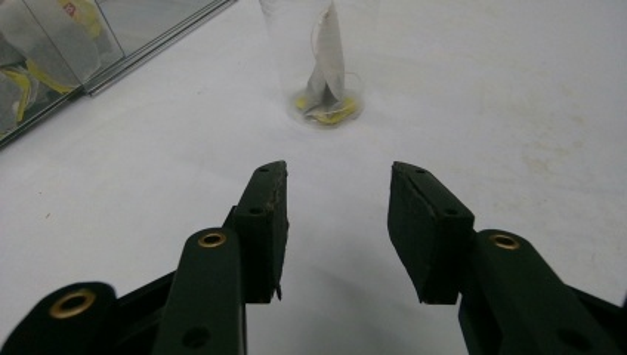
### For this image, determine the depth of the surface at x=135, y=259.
142 mm

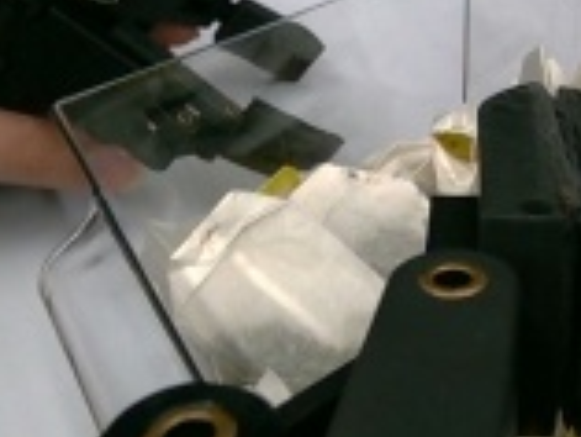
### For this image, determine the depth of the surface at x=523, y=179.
85 mm

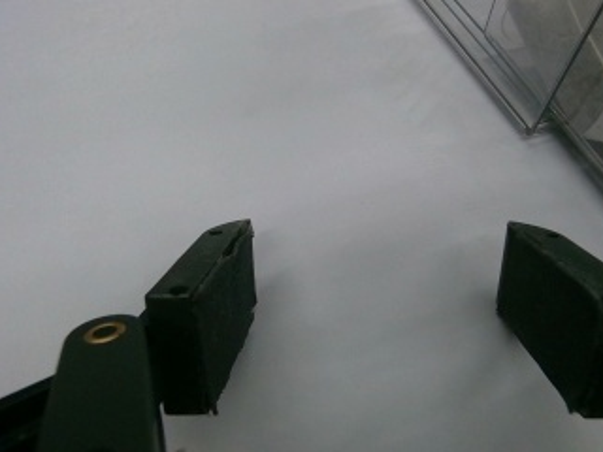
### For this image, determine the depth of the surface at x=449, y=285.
107 mm

